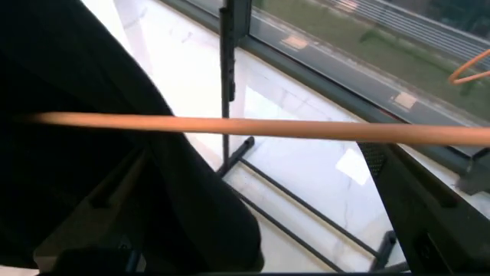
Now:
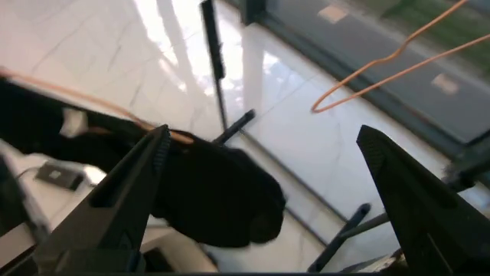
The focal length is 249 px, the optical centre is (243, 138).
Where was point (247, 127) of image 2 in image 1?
[248, 156]
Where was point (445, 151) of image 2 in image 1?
[453, 165]
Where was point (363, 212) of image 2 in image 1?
[391, 242]
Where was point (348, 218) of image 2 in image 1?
[375, 249]
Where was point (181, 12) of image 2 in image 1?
[159, 38]
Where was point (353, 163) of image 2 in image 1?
[366, 187]
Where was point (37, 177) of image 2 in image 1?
out of view
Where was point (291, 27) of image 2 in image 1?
[278, 50]
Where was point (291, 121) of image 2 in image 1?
[294, 146]
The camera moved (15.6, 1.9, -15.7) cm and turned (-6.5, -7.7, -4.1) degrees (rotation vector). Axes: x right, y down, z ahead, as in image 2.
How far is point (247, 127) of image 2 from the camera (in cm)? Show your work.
In image 1: (248, 156)
Lens distortion: small
Corrected for the turn = (248, 156) rotated by (6.5, 7.7, 4.1) degrees = (281, 129)
Shift in x = 281 - 247 = 34 px
Pixels from centre = 281 - 243 = 38 px
Depth = (focal length * move right - pixels from centre * move ahead) / shift = (249 * 15.6 - 38 * (-15.7)) / 34 = (3884.4 - (-596.6)) / 34 = 4481 / 34 = 131.8 cm
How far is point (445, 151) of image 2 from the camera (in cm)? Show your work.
In image 1: (453, 165)
Lens distortion: small
Corrected for the turn = (453, 165) rotated by (6.5, 7.7, 4.1) degrees = (513, 156)
Shift in x = 513 - 445 = 68 px
Pixels from centre = 513 - 243 = 270 px
Depth = (focal length * move right - pixels from centre * move ahead) / shift = (249 * 15.6 - 270 * (-15.7)) / 68 = (3884.4 - (-4239)) / 68 = 8123.4 / 68 = 119.5 cm
